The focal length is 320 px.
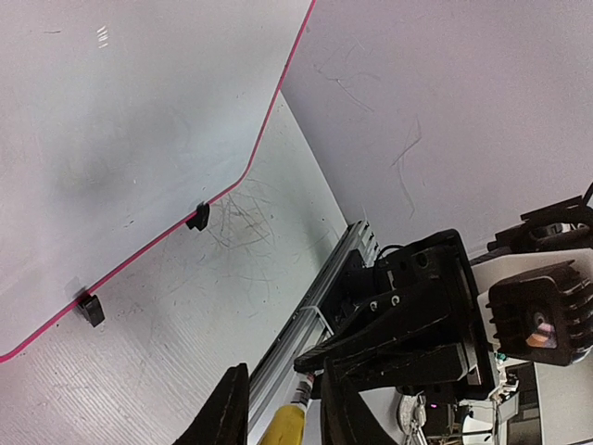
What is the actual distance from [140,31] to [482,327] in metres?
0.23

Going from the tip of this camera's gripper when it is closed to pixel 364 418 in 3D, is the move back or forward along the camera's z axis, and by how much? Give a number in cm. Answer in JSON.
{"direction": "back", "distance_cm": 3.2}

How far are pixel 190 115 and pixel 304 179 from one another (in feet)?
1.26

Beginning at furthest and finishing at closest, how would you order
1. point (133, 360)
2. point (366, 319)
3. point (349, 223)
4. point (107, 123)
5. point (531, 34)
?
point (349, 223) → point (531, 34) → point (133, 360) → point (366, 319) → point (107, 123)

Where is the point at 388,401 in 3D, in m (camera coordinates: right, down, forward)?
(0.223, 0.411, 0.597)

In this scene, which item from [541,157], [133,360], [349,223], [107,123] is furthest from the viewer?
[349,223]

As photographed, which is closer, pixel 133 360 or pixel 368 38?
pixel 133 360

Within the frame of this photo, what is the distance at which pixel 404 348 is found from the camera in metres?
0.14

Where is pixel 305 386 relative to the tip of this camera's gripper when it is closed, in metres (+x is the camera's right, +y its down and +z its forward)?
(0.007, 0.019, 0.026)

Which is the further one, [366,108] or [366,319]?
[366,108]

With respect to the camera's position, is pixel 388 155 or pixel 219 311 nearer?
pixel 219 311

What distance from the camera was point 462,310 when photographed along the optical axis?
13.8 cm

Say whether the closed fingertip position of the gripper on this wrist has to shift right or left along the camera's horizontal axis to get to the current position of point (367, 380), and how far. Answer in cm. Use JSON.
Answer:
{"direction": "right", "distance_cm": 3.7}

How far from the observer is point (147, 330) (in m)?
0.27

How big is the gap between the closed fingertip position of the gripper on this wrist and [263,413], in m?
0.29

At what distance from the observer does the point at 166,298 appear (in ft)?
0.97

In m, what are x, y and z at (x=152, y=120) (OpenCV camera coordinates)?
(-0.086, -0.061, 0.181)

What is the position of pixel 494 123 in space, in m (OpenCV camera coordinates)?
(0.394, -0.179, 0.499)

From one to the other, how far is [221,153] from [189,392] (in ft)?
0.80

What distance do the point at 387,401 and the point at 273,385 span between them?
39.0cm

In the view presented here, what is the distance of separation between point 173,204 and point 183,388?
0.604 ft

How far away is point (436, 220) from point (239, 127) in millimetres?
496

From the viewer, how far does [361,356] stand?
5.24 inches

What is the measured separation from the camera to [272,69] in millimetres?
293

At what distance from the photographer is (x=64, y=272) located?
172 millimetres

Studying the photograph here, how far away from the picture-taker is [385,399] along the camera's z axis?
0.59m

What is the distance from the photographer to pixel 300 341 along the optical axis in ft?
1.39
